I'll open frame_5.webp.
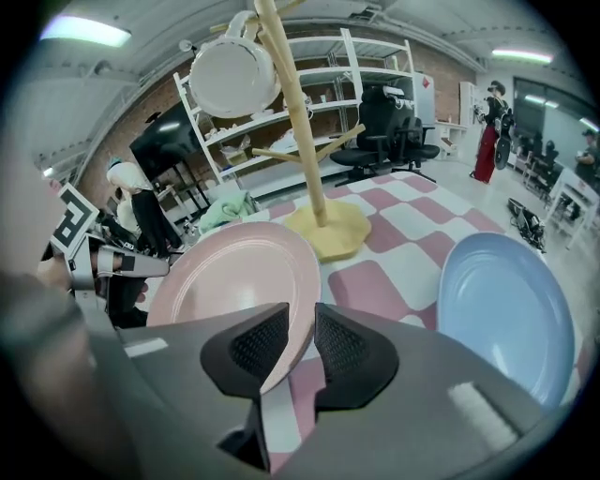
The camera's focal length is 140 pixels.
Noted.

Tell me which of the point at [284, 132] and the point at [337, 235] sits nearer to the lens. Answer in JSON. {"result": "point at [337, 235]"}
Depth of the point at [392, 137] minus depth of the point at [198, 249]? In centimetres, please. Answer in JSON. {"result_cm": 99.9}
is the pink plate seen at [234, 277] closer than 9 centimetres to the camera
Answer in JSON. {"result": false}
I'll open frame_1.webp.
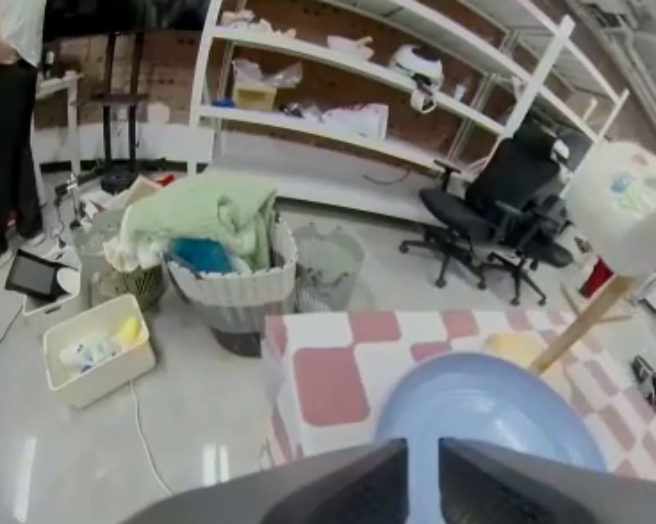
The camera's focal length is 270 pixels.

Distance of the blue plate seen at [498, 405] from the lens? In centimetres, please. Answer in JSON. {"result_cm": 21.0}
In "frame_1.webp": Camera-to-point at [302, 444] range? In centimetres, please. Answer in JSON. {"result_cm": 18.7}
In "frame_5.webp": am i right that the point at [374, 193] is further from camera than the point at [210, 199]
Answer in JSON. {"result": false}
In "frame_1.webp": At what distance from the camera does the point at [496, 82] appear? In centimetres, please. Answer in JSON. {"result_cm": 186.8}
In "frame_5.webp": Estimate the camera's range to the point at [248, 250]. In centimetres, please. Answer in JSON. {"result_cm": 18.2}
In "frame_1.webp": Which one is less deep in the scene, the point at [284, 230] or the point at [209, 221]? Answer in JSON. {"result": "point at [209, 221]"}
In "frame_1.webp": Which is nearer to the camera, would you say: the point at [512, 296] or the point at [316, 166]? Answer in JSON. {"result": "point at [512, 296]"}
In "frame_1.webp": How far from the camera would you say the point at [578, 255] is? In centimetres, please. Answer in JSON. {"result_cm": 239.4}
